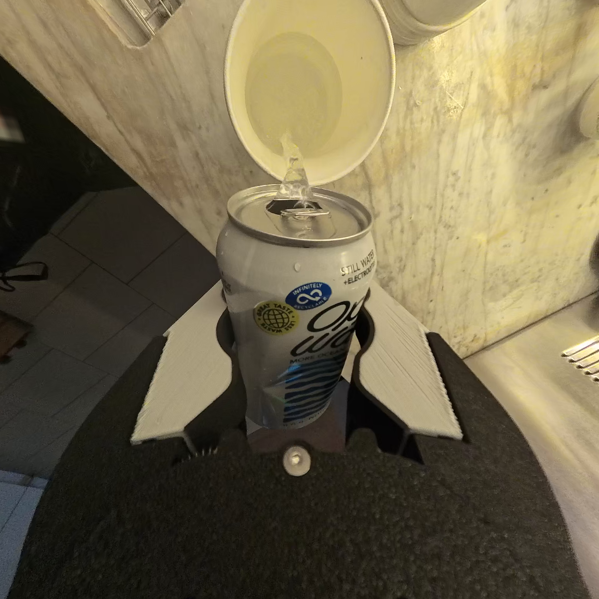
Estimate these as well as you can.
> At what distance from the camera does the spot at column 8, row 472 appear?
approximately 1934 millimeters
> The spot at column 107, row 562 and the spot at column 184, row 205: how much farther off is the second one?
approximately 214 millimeters
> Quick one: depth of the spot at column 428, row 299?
approximately 378 millimeters
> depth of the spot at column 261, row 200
approximately 102 millimeters
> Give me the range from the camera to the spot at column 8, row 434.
approximately 1689 millimeters
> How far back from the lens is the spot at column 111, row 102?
approximately 201 millimeters
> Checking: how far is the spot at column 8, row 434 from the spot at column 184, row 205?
approximately 2539 millimeters
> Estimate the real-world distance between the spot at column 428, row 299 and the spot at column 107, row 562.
approximately 409 millimeters
